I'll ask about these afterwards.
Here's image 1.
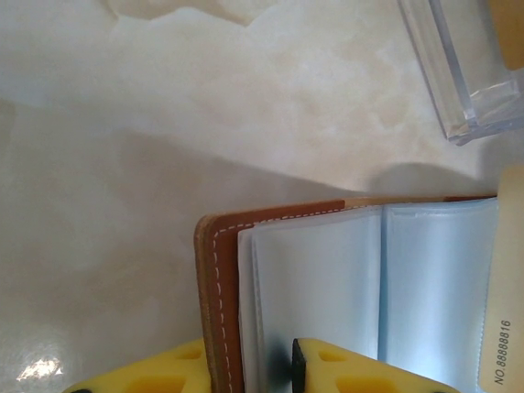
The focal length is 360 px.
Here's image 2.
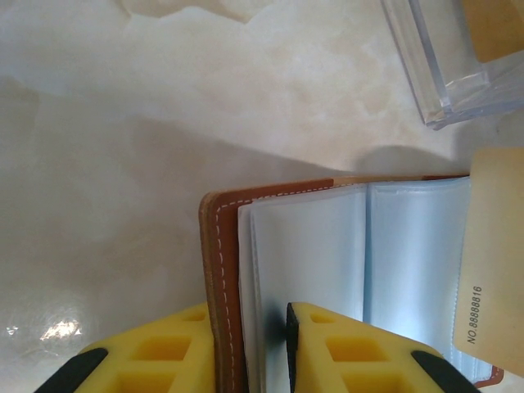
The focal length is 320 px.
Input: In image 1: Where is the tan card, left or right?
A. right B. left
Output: A
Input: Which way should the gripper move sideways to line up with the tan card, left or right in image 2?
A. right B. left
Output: A
